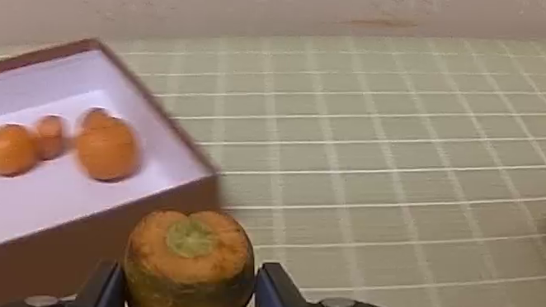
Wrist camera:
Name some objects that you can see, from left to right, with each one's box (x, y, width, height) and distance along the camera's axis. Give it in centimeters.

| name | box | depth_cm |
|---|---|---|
| small brown round fruit | [35, 115, 30, 45] | 39.1 |
| small brown round fruit | [75, 118, 64, 64] | 36.2 |

